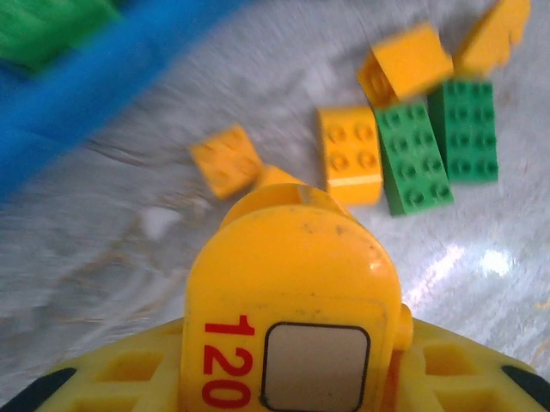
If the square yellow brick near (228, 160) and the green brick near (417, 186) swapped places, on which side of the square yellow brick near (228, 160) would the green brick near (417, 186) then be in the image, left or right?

Left.

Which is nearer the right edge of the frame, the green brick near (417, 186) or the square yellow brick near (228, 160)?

The green brick.

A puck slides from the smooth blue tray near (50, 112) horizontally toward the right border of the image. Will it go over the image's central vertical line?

Yes.

